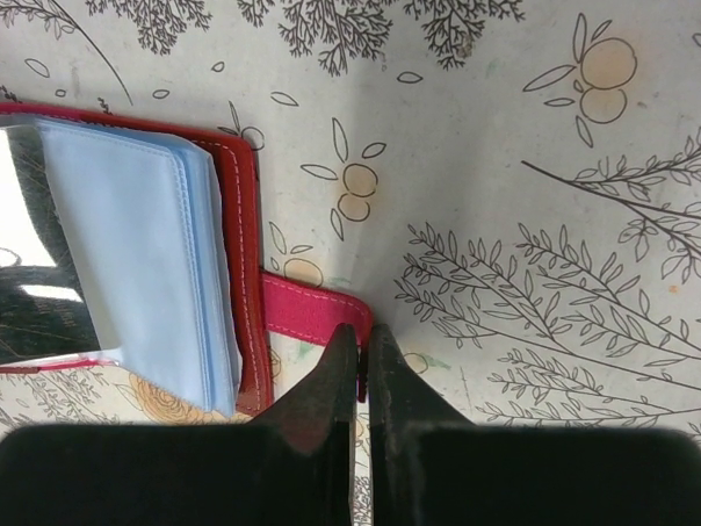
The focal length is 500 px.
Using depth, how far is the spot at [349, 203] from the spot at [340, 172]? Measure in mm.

~9 mm

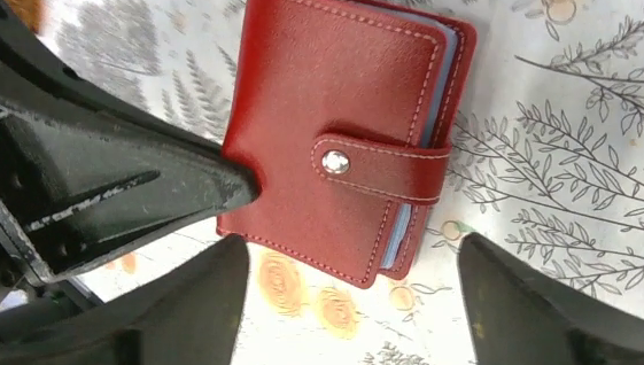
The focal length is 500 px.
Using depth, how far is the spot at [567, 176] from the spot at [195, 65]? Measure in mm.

~210 mm

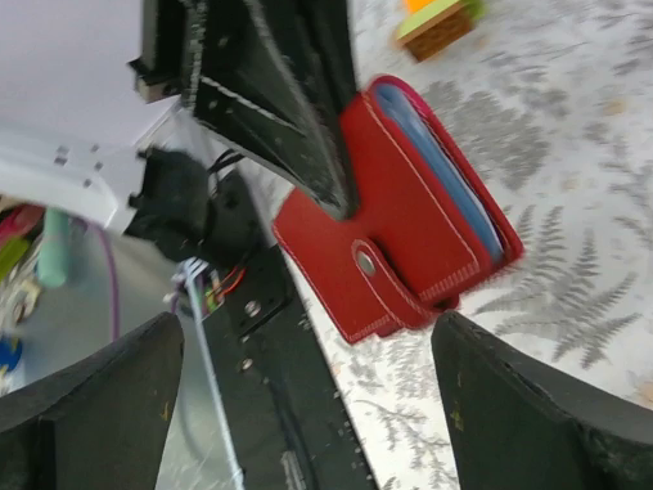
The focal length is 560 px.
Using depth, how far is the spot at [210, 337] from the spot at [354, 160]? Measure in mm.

~413 mm

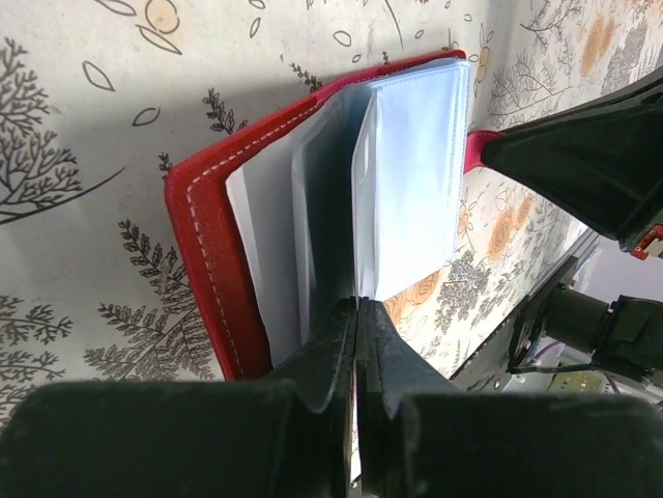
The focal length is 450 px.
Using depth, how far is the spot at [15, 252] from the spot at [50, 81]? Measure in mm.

~34 mm

